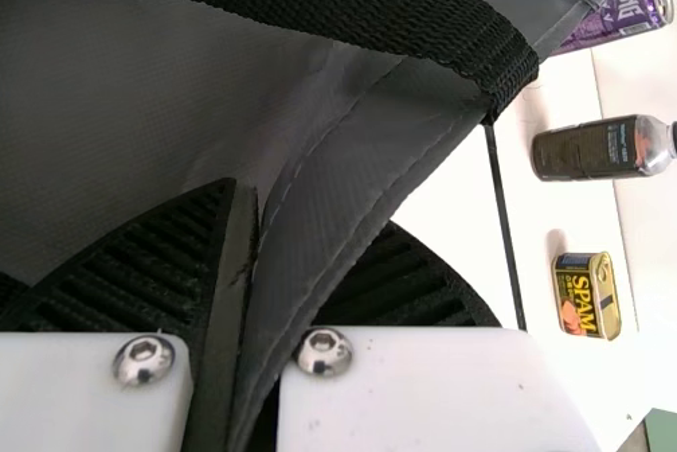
<question>The tin at pixel (586, 289) should sit in the middle of the final image. Trimming is not allowed, only adding canvas: which side, left or right?</question>
<answer>right</answer>
<question>To get the purple-printed container at pixel (640, 4) out of the picture by the longest sideways route, do I slide it right or left?</question>
<answer>left</answer>
